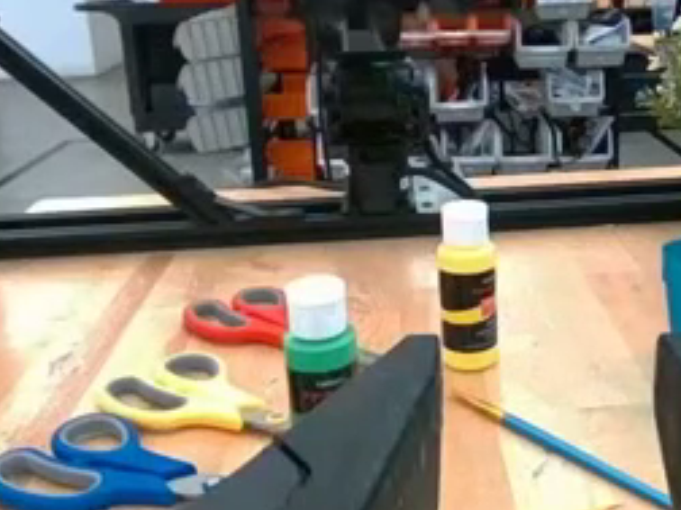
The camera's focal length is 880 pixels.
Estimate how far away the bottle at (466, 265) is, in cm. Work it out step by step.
Physical size ≈ 9.9 cm
Edge pixels: (466, 201), (466, 368)
Size in pixels = 368 − 201 = 167 px
Distance from the camera = focal length × physical size ÷ size in pixels = 880 × 9.9 ÷ 167 = 52.2 cm
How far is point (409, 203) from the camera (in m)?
0.782
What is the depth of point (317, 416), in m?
0.081
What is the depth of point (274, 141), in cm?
283.8
